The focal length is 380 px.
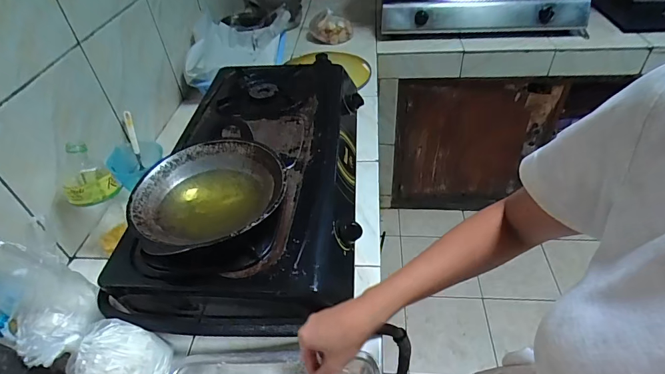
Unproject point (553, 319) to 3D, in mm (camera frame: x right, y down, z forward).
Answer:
(130, 78, 226)

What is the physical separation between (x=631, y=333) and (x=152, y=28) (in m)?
1.101

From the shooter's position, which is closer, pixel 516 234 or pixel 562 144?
pixel 562 144

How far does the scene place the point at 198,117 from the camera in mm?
884

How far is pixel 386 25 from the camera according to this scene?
1345 mm

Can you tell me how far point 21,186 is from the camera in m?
0.621

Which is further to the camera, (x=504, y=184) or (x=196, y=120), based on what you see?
(x=504, y=184)

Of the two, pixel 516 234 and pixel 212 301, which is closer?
pixel 516 234

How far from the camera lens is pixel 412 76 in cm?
137.2

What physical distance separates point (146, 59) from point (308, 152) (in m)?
0.537

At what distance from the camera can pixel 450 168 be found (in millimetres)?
1622

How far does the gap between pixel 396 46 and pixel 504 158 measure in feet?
2.135

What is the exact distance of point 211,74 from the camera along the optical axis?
1.103 meters

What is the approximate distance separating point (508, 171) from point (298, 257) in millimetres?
1309

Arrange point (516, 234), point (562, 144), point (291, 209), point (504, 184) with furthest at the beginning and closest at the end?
point (504, 184), point (291, 209), point (516, 234), point (562, 144)

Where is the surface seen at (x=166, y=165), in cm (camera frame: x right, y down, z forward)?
(-28.1, -3.7, 65.0)

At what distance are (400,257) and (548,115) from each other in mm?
797

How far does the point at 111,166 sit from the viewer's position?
81.0 centimetres

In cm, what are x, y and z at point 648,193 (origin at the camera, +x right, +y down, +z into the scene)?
(17.1, 0.3, 20.8)

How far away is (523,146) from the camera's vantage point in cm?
153.5

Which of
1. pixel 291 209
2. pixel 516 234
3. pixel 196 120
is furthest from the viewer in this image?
pixel 196 120

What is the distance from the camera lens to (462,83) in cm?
138.2

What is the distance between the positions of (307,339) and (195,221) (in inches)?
10.85
